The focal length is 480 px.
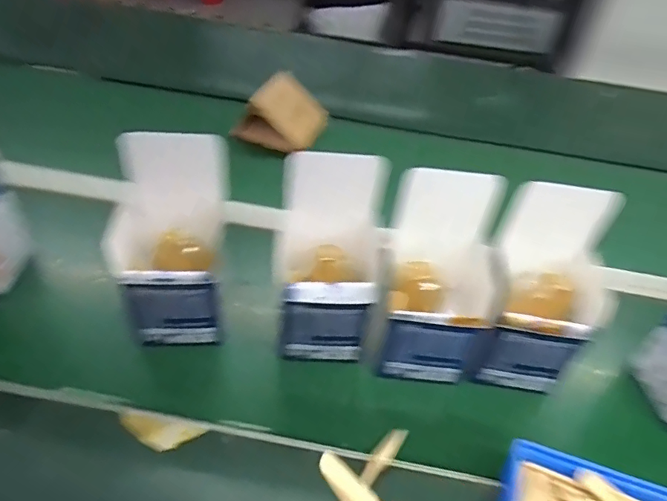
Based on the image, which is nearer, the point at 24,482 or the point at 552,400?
the point at 24,482

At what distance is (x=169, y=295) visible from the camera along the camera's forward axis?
0.42m

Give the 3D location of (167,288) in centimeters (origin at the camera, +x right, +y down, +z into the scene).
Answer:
(-14.3, 3.3, 41.6)

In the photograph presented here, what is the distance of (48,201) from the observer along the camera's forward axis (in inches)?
21.56

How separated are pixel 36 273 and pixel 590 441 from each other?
0.68 metres

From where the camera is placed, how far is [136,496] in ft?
1.23

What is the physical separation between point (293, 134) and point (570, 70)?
1842 millimetres

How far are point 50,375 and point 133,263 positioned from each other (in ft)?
1.20

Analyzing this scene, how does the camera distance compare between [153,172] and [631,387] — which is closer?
[153,172]

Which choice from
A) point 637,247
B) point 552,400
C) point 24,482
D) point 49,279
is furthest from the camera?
point 637,247

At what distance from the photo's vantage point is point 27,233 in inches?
21.46

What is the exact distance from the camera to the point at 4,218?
1.642ft

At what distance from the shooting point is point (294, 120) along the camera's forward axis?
0.72 m

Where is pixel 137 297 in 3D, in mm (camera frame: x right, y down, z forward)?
(-170, 41, 418)

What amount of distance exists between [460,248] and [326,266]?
0.412 feet

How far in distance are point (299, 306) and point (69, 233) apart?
362mm

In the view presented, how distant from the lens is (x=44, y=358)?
687mm

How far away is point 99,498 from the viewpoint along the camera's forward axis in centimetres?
37.4

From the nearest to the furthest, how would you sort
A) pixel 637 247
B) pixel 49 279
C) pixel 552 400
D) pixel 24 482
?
pixel 24 482 → pixel 552 400 → pixel 49 279 → pixel 637 247

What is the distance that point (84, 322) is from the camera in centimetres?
70.6

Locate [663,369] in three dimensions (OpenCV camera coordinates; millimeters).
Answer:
(315, 114, 461)

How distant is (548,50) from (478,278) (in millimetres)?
1903

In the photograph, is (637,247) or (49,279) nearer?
(49,279)
